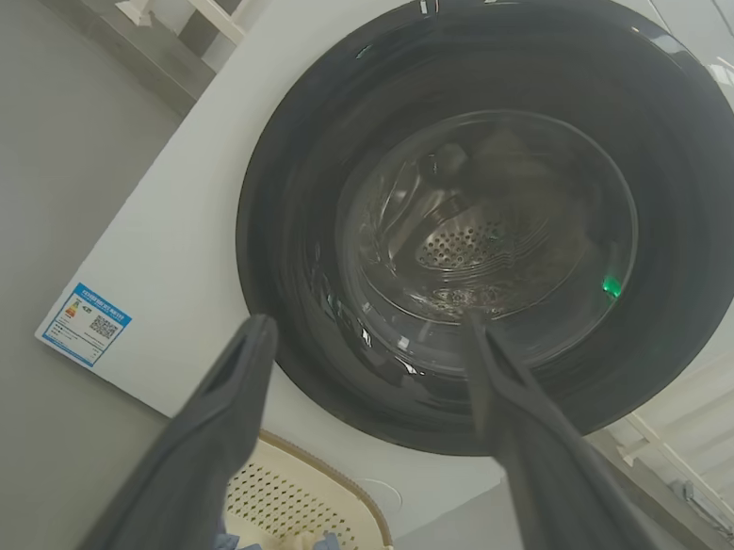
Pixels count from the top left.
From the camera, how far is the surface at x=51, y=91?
854 millimeters
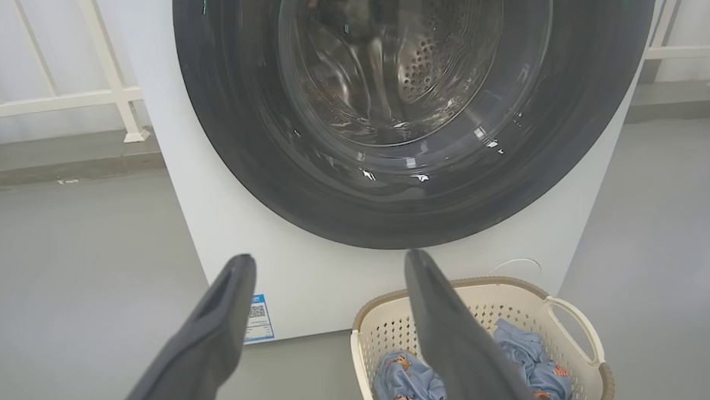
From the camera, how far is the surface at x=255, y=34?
356 millimeters
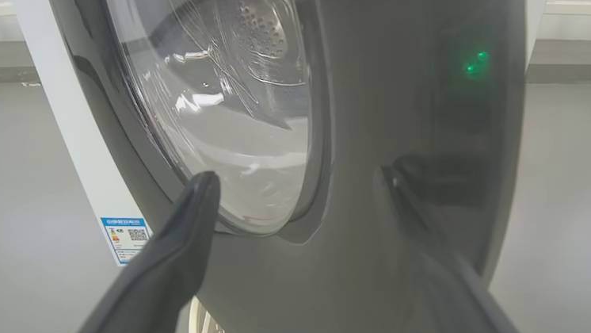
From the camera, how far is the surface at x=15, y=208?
813 millimeters
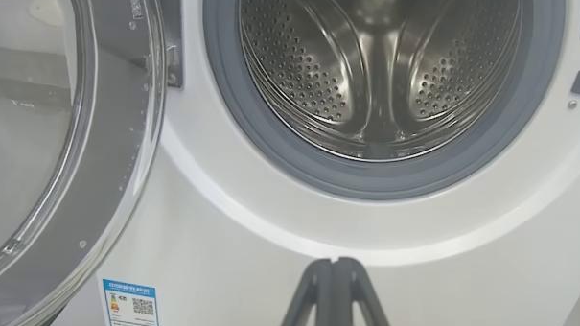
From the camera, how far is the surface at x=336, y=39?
483 millimeters
